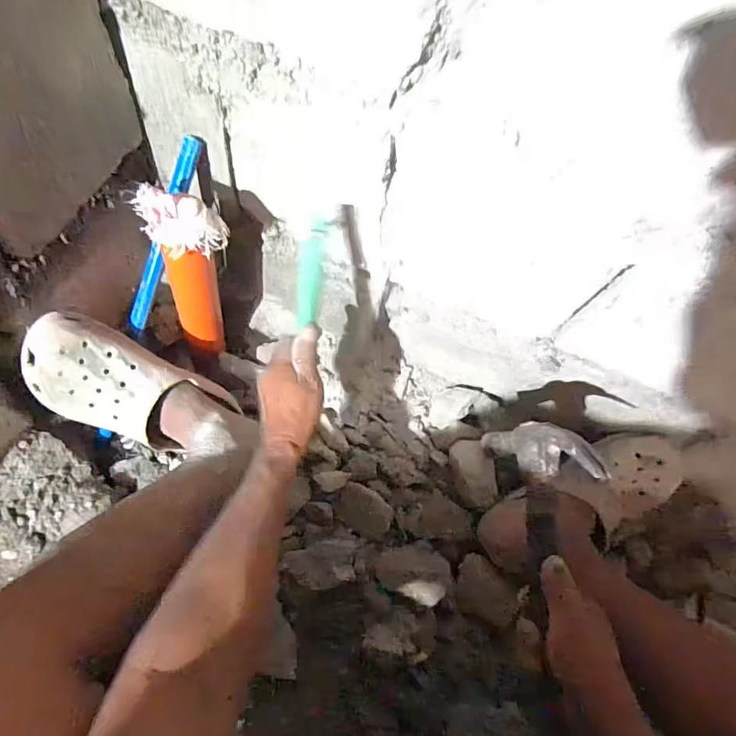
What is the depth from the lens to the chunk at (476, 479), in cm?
65.6
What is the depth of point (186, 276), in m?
0.541
